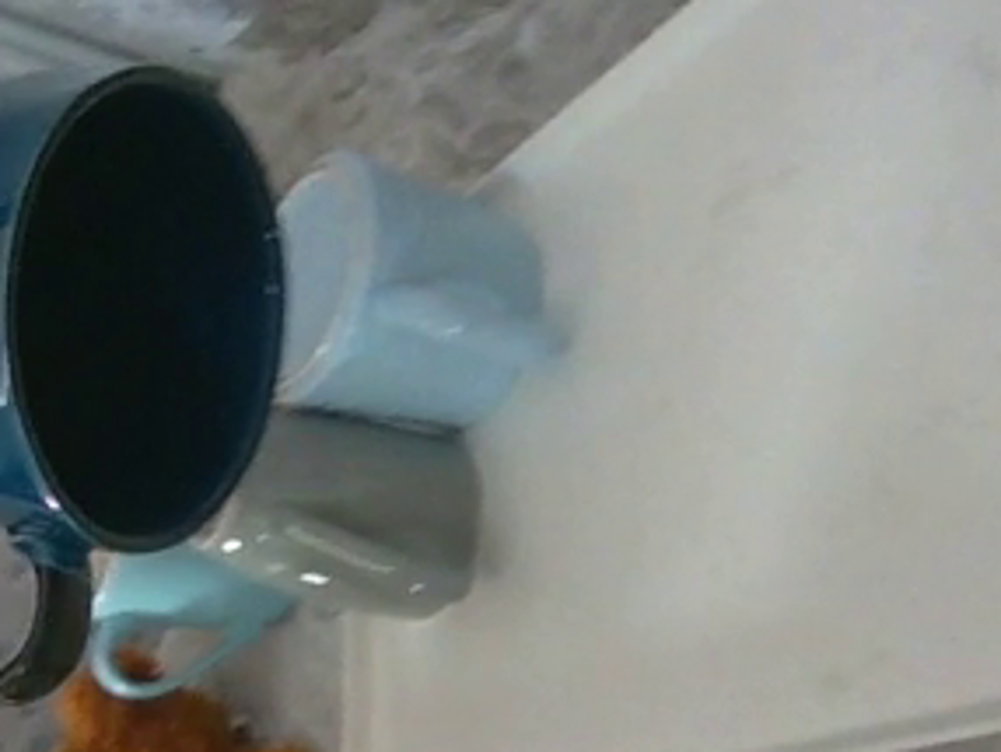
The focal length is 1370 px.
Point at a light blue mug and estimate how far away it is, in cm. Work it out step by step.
Position in the image: (418, 288)
Opposite edges: (398, 418), (431, 186)
Apparent size = sqrt((431 - 398)^2 + (418 - 186)^2) = 234 px
Real size: about 9.1 cm
Distance from the camera = focal length * real size / apparent size = 1370 * 9.1 / 234 = 53.3 cm
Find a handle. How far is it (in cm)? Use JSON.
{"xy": [50, 648], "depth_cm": 25.0}
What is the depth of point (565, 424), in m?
0.52
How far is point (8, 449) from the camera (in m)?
0.23
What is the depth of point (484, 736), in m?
0.53
